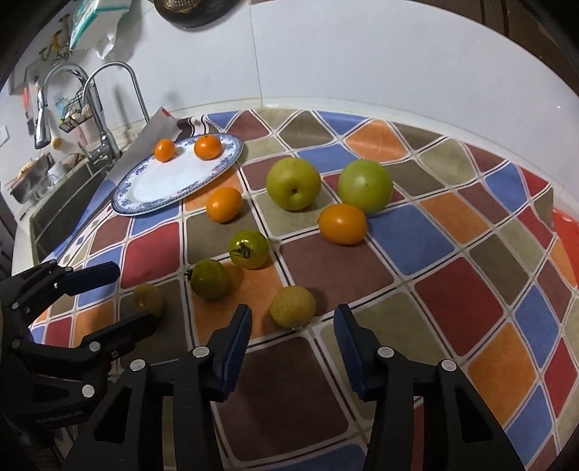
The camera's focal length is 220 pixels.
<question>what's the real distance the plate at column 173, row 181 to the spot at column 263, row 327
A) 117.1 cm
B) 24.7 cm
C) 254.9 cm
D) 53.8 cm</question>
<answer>B)</answer>
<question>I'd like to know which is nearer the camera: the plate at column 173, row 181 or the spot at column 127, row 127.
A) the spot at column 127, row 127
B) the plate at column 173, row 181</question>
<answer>B)</answer>
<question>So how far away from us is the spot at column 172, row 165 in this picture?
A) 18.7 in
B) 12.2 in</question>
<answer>B)</answer>
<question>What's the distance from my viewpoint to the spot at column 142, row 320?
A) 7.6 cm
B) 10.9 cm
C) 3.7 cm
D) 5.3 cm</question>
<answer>B)</answer>
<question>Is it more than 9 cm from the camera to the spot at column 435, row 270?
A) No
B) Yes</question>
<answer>B)</answer>
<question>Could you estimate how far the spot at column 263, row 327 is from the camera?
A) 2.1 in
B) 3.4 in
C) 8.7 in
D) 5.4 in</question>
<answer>D)</answer>
